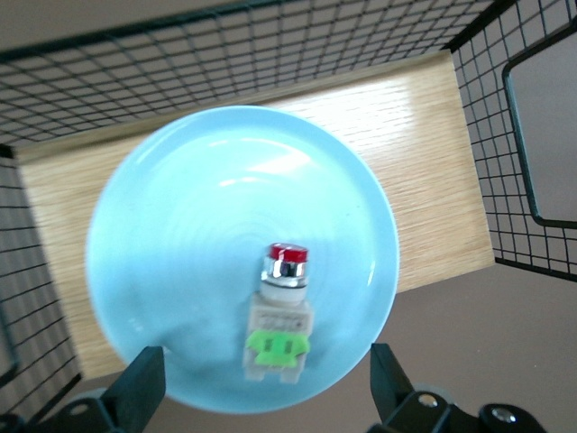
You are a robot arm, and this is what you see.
The actual length of the small white-beige red button is close to 76 millimeters.
The small white-beige red button is roughly 36 millimeters across.
In this image, the depth of the small white-beige red button is roughly 199 millimeters.
